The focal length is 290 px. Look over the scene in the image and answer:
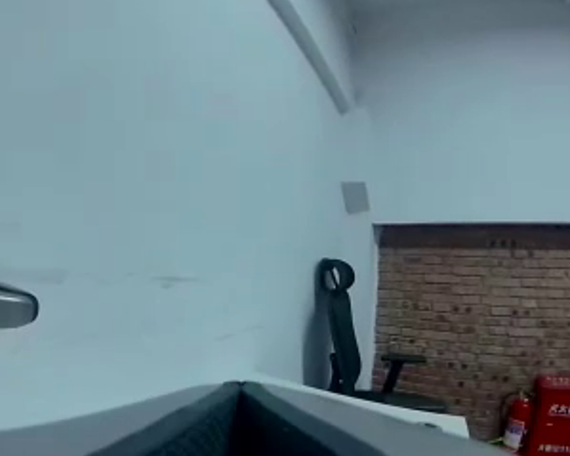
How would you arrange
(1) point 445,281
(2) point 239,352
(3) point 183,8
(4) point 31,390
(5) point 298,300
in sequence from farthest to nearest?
(1) point 445,281, (5) point 298,300, (2) point 239,352, (3) point 183,8, (4) point 31,390

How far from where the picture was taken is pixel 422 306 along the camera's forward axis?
1.825 m

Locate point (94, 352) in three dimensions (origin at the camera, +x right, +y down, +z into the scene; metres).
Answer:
(-0.322, 0.214, 0.401)

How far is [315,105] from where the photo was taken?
1453 mm

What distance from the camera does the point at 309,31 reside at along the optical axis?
4.076ft

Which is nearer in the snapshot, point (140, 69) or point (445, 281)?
point (140, 69)

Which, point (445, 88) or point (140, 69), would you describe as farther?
point (445, 88)

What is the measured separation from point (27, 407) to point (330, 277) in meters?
1.335

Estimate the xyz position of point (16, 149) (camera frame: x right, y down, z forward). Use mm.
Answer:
(-381, -120, 302)

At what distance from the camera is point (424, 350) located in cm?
176.7

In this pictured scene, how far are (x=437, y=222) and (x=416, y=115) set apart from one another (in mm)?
739

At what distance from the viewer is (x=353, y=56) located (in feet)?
6.945

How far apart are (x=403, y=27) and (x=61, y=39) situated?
7.988 ft

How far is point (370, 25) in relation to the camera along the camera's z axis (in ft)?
6.906

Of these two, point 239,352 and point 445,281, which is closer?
point 239,352

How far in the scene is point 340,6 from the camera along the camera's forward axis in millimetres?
1861

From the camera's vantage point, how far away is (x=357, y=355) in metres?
1.379

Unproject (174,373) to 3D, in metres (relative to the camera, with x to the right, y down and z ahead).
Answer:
(-0.240, 0.325, 0.564)

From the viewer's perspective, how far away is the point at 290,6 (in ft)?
3.554

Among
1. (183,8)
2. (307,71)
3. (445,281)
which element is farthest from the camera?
(445,281)

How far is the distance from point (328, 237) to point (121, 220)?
3.979 feet

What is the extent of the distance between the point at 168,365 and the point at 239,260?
0.348 metres

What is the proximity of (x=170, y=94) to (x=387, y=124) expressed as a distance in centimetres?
173.6
